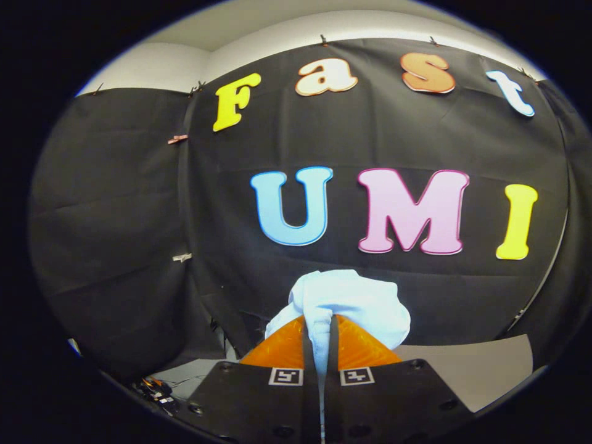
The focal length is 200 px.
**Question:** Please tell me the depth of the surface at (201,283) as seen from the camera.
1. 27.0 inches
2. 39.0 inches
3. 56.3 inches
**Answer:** 2

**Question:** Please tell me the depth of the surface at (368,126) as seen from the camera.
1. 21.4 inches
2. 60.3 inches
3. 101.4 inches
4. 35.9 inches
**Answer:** 1

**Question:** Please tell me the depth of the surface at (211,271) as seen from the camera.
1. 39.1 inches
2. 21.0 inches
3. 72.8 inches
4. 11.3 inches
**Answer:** 1

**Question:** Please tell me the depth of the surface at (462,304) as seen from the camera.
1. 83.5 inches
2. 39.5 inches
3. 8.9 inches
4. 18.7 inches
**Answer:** 4

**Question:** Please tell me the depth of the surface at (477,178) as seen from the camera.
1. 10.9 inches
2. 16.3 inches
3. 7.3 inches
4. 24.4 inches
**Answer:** 2

